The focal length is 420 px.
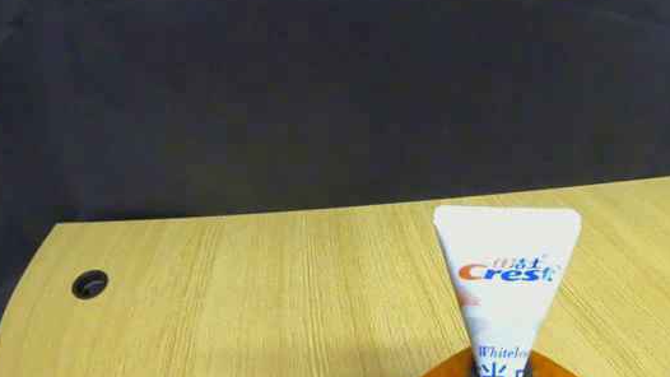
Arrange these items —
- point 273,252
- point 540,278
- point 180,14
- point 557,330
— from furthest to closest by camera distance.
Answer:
point 273,252 > point 180,14 > point 557,330 > point 540,278

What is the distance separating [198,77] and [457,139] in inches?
12.87

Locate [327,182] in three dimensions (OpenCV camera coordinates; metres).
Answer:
(-0.010, -0.008, 0.523)

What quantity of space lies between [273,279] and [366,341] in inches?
5.43

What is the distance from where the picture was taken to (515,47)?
415mm

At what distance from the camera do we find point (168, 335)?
362 mm

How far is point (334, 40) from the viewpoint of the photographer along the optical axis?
1.360 ft

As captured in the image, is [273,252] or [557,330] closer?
[557,330]

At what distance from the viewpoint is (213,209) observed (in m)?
0.543

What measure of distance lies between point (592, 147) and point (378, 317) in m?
0.408

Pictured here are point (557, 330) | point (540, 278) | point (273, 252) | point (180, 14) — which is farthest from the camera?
point (273, 252)

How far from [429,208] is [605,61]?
32.7 cm

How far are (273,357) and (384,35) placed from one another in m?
0.374

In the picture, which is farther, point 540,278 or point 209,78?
point 209,78

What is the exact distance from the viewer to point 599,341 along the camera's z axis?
282 millimetres

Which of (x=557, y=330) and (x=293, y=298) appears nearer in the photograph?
(x=557, y=330)

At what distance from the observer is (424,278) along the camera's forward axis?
0.408 m

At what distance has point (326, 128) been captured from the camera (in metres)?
0.476

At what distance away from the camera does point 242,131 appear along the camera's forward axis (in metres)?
0.474

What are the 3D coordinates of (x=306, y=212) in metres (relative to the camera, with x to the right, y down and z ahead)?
(-0.040, 0.035, 0.551)

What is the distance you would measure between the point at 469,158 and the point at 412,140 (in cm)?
8.4

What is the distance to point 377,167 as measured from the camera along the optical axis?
0.511 meters

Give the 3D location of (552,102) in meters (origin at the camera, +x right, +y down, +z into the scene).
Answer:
(0.270, -0.129, 0.455)
